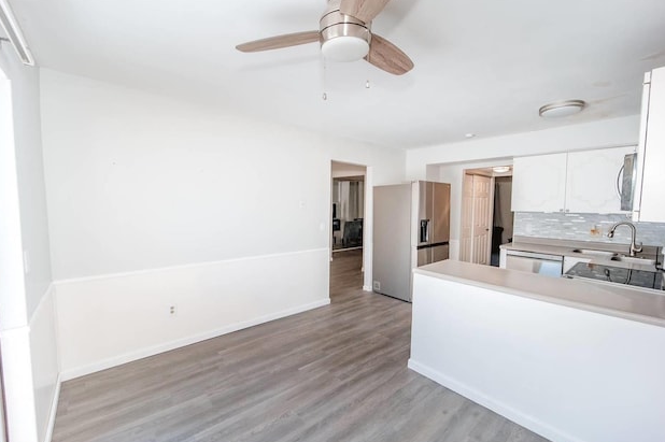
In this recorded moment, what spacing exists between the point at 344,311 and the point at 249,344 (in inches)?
55.5

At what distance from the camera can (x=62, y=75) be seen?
229cm

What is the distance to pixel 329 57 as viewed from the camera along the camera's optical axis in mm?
1479

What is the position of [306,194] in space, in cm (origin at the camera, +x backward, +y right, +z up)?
(-392, -35, 36)

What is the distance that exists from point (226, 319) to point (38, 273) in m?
1.73

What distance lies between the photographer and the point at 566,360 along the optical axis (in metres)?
1.80

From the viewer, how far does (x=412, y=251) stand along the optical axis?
4427 millimetres

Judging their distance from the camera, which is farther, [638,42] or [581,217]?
[581,217]

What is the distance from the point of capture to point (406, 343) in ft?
10.1

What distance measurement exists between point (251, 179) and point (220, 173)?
36 centimetres

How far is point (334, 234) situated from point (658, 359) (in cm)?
697

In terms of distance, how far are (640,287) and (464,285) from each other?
1174mm

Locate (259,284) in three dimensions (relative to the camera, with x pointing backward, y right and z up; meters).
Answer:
(-3.53, -0.87, -0.76)

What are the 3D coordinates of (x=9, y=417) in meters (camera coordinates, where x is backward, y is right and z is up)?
(-1.49, -1.64, -1.00)

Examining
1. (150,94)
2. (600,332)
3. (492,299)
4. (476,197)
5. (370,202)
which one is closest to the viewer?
(600,332)

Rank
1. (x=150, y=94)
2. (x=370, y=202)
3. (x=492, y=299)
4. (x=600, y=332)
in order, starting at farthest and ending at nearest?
1. (x=370, y=202)
2. (x=150, y=94)
3. (x=492, y=299)
4. (x=600, y=332)

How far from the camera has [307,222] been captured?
3.97 meters

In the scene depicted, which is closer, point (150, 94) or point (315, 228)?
point (150, 94)

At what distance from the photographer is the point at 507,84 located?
2.43m

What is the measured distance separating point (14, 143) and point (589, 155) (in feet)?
17.4

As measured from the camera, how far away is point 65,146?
7.57 feet

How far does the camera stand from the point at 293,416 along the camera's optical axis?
203 cm

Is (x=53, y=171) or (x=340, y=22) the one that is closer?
(x=340, y=22)
